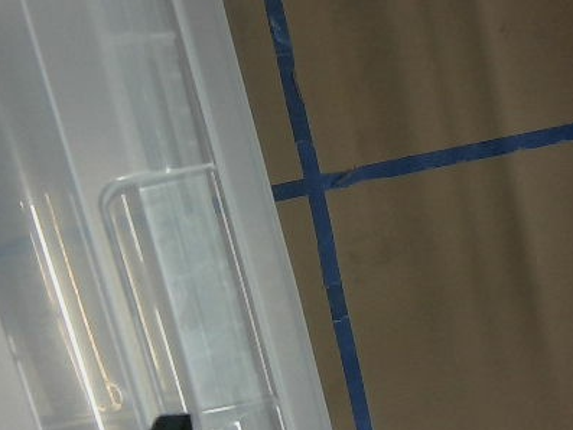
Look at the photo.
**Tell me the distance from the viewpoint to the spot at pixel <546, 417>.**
41.7 centimetres

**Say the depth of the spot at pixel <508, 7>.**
36.7 centimetres

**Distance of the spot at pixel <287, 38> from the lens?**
37.7 centimetres

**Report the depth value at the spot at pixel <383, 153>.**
38.8 centimetres

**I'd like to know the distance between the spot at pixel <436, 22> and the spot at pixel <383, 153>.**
8.1 centimetres

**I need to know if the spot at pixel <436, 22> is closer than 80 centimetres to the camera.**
Yes

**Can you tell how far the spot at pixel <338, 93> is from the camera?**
38.2 centimetres

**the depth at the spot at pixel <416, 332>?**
41.0 centimetres

